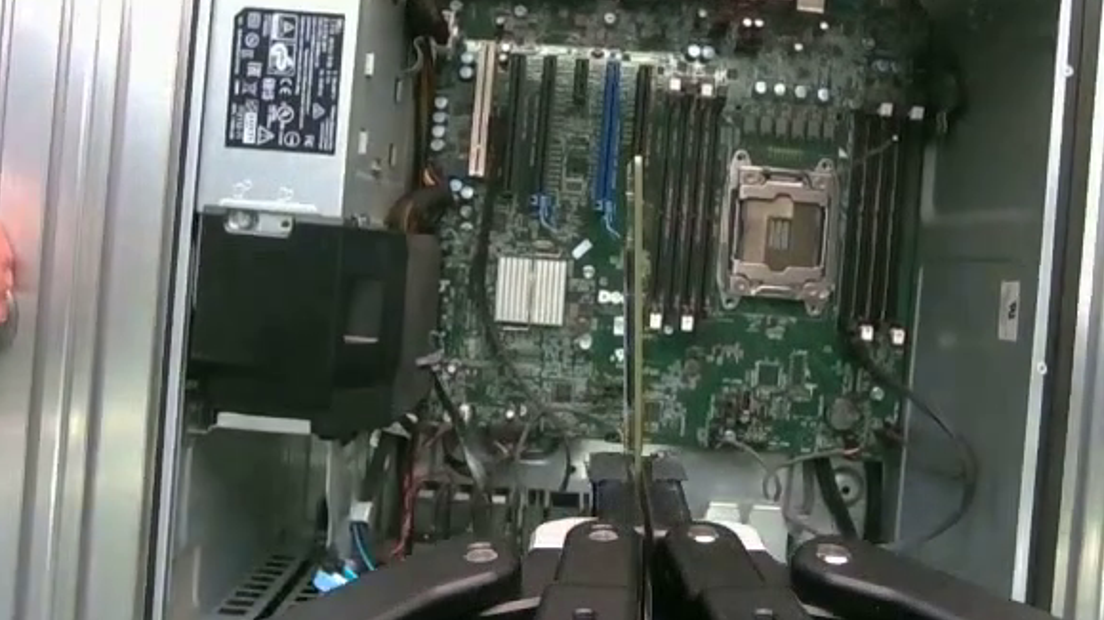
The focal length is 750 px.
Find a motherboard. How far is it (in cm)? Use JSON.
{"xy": [550, 292], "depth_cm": 48.4}
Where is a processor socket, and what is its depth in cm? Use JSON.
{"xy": [780, 229], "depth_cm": 49.1}
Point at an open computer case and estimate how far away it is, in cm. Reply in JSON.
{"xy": [1047, 254], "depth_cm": 34.6}
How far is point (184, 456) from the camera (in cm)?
34.9
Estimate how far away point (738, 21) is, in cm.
48.9
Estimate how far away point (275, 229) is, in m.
0.342
